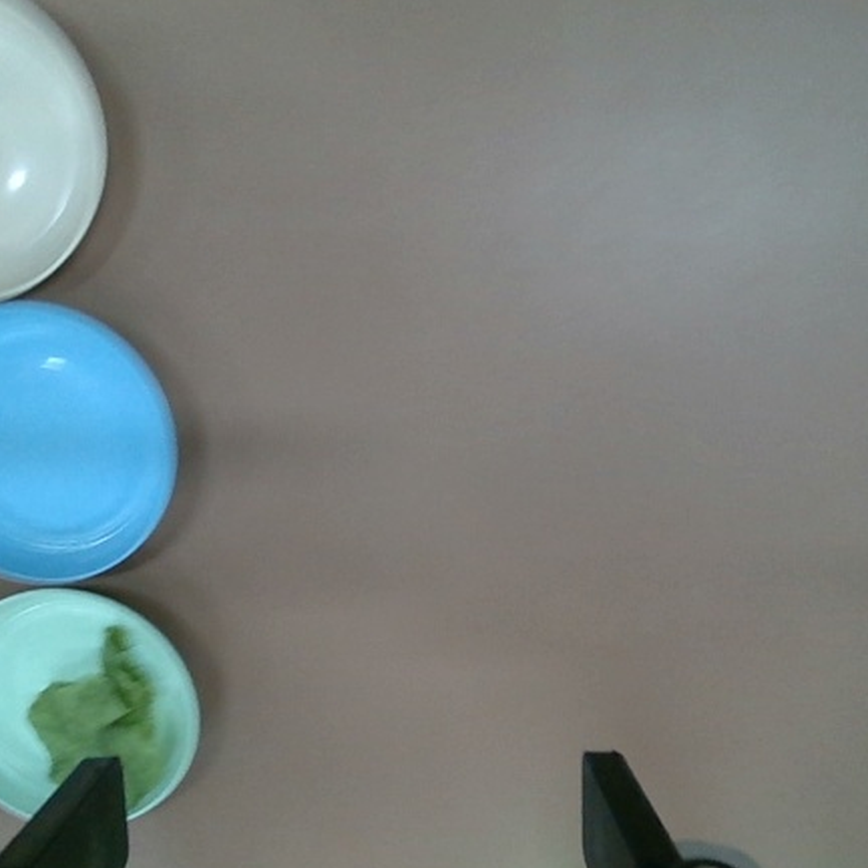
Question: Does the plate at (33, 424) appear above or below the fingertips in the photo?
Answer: above

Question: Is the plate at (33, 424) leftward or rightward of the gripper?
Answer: left

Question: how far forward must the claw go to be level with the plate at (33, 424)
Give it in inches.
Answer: 14.8 inches

